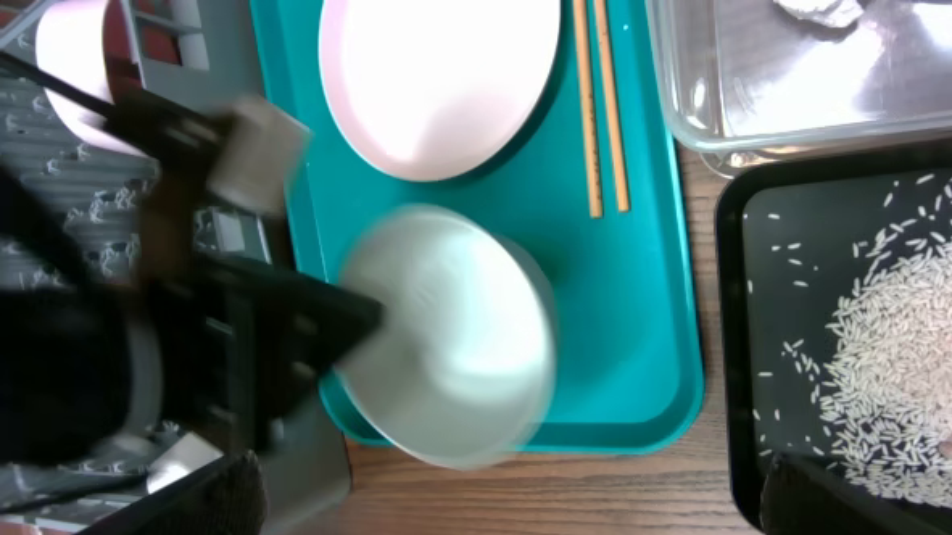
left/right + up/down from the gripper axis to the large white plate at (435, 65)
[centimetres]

left: 5.3 centimetres, then up: 6.2 centimetres

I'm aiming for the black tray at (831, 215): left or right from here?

right

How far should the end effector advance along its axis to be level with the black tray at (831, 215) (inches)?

7.3 inches

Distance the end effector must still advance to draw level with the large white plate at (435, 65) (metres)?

0.314 metres

